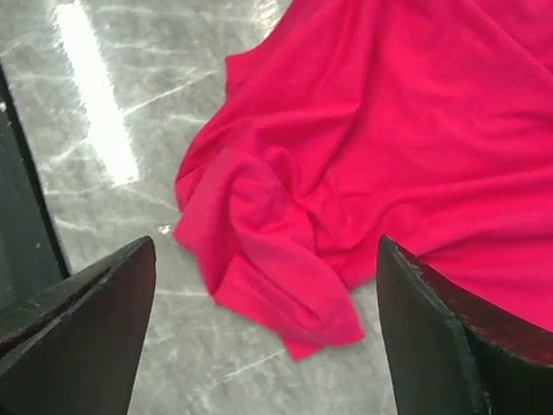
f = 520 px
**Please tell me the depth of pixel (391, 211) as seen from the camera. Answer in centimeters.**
~36.9 centimeters

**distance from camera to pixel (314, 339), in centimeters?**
~35.4 centimeters

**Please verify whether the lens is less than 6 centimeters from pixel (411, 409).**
no

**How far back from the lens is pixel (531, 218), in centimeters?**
~36.1 centimeters

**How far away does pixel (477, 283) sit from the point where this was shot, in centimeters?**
~37.3 centimeters

